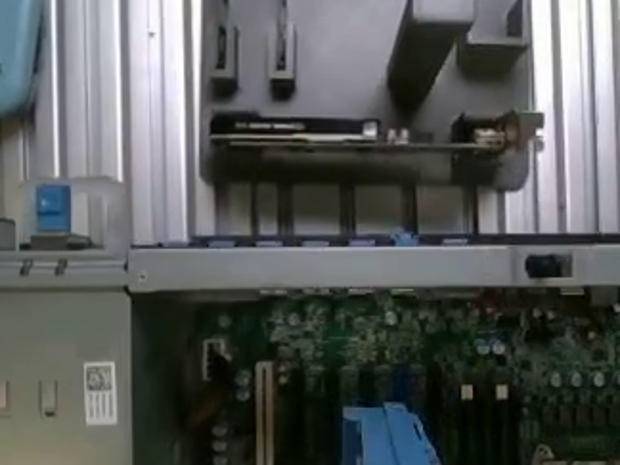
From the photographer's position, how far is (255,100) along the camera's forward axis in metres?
0.470

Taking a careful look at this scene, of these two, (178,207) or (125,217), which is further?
(178,207)

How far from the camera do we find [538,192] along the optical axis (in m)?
0.475

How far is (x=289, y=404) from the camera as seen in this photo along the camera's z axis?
45.1cm

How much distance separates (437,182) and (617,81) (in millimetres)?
134

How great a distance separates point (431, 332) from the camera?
457 mm

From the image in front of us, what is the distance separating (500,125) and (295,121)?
0.365ft

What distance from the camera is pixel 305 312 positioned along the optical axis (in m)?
0.459

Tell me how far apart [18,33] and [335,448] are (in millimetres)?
308

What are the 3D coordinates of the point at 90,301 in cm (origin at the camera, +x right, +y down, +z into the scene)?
(-8.9, 2.9, 31.3)

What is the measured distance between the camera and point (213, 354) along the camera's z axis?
42.9 centimetres

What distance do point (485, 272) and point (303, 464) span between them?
204 mm

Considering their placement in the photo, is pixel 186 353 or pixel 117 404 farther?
pixel 186 353

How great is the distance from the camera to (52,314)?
1.025 ft

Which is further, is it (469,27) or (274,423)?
(274,423)

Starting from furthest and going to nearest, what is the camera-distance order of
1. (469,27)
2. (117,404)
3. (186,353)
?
(186,353)
(469,27)
(117,404)

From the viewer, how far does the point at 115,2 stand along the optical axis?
49.0 cm

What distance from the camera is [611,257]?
0.307m

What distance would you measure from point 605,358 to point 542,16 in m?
0.221

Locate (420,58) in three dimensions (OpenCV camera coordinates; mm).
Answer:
(58, -91, 400)

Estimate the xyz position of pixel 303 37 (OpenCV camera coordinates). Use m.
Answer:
(-0.004, -0.120, 0.475)

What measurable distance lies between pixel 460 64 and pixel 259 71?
4.87 inches

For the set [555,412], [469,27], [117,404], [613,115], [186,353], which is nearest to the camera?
[117,404]
